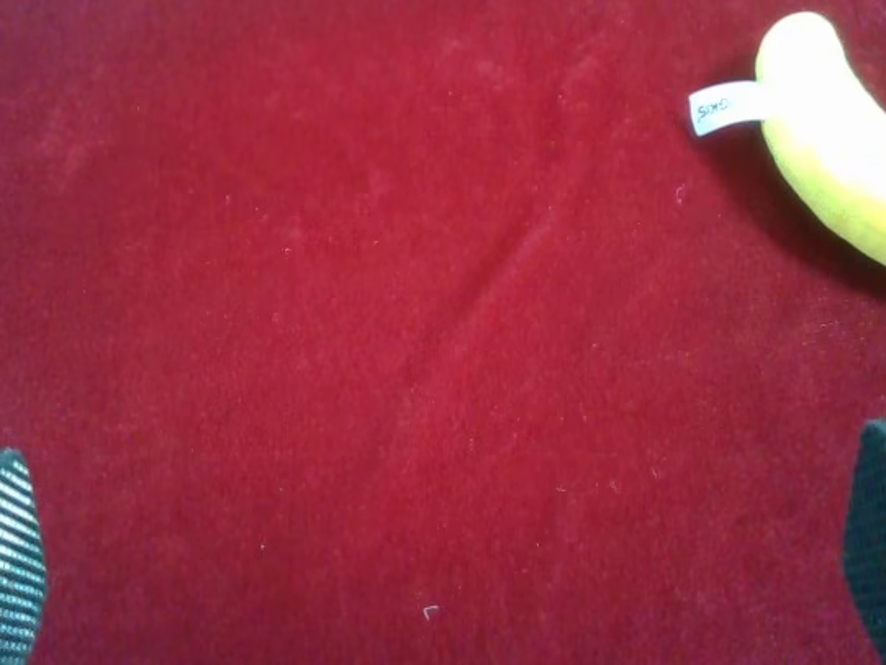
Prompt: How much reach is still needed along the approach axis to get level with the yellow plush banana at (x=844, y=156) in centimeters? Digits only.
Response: 31.1

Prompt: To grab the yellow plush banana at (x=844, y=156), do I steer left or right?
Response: right

